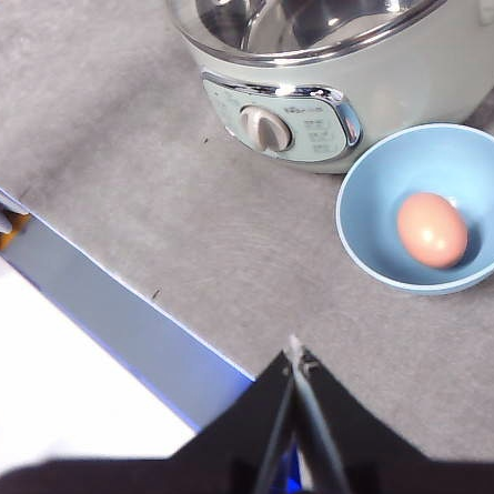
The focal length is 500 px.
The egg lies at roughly 32.9cm from the camera.
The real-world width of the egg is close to 5.4cm.
